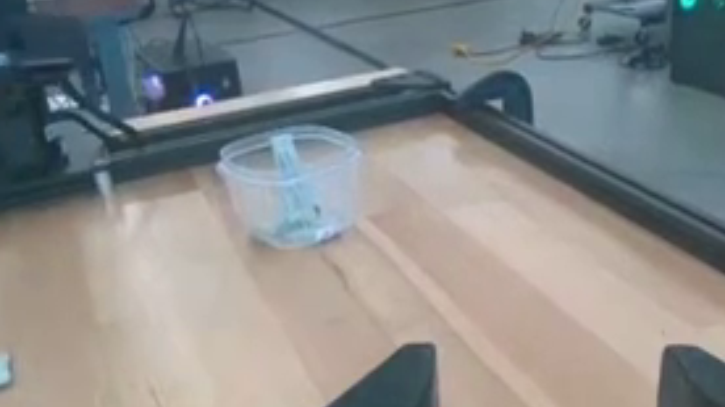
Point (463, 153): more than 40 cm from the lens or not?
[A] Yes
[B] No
[A] Yes
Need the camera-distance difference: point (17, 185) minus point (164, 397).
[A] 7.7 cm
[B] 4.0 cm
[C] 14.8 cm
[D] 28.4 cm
[D] 28.4 cm
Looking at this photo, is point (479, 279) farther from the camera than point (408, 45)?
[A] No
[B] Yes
[A] No
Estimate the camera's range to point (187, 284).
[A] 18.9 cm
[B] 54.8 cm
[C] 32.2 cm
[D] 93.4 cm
[B] 54.8 cm
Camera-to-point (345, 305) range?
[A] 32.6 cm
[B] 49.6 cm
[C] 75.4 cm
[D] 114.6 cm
[B] 49.6 cm
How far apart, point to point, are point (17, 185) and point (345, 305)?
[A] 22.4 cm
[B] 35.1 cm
[B] 35.1 cm
